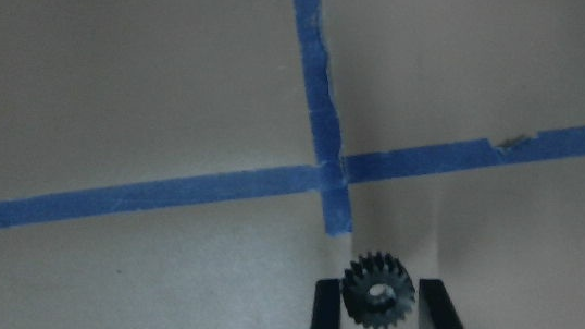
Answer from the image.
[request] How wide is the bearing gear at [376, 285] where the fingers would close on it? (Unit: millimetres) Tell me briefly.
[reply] I'd estimate 22 mm.
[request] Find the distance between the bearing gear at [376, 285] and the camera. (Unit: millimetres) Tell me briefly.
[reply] Somewhere near 175 mm.
